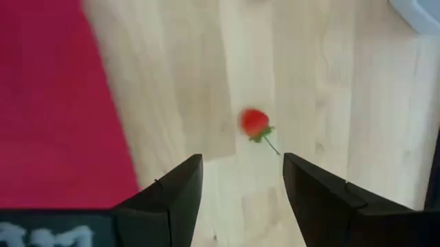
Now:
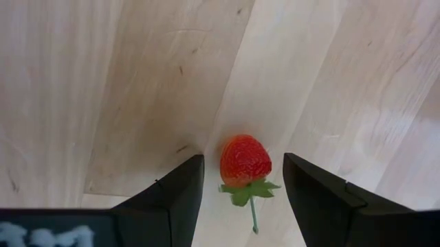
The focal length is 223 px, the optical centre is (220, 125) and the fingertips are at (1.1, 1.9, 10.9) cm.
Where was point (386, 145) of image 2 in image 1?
[342, 76]
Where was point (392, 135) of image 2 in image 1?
[343, 72]
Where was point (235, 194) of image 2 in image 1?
[255, 138]
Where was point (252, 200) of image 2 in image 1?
[266, 138]
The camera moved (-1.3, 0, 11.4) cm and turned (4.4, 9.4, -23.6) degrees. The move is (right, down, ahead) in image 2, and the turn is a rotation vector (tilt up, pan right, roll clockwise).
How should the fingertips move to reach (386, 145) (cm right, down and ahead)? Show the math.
Match in image 1: (342, 76)
Lens distortion: small
With the camera's turn undone = (342, 76) rotated by (-4.4, -9.4, 23.6) degrees = (303, 138)
Parallax in x = 303 - 386 = -83 px
Pixels from centre = 303 - 220 = 83 px
Depth = (focal length × move right - pixels from centre × move ahead) / parallax = (223 × (-1.3) - 83 × 11.4) / (-83) = (-289.9 - 946.2) / (-83) = -1236.1 / (-83) = 14.9 cm
Right of the camera = (x - centre x) × depth / focal length = (386 - 220) × 14.9 / 223 = 11.1 cm
Down from the camera = (y - centre y) × depth / focal length = (145 - 125) × 14.9 / 223 = 1.3 cm
Offset = (right, down, depth) - fingertips = (11.1, 1.3, 14.9) - (1.1, 1.9, 10.9) = (10.0, -0.6, 4.0) cm
Between the fingers? no
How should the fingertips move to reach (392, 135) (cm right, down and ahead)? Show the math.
Match in image 1: (343, 72)
Lens distortion: small
With the camera's turn undone = (343, 72) rotated by (-4.4, -9.4, 23.6) degrees = (306, 135)
Parallax in x = 306 - 392 = -86 px
Pixels from centre = 306 - 220 = 86 px
Depth = (focal length × move right - pixels from centre × move ahead) / parallax = (223 × (-1.3) - 86 × 11.4) / (-86) = (-289.9 - 980.4) / (-86) = -1270.3 / (-86) = 14.8 cm
Right of the camera = (x - centre x) × depth / focal length = (392 - 220) × 14.8 / 223 = 11.4 cm
Down from the camera = (y - centre y) × depth / focal length = (135 - 125) × 14.8 / 223 = 0.7 cm
Offset = (right, down, depth) - fingertips = (11.4, 0.7, 14.8) - (1.1, 1.9, 10.9) = (10.3, -1.2, 3.9) cm
Between the fingers? no
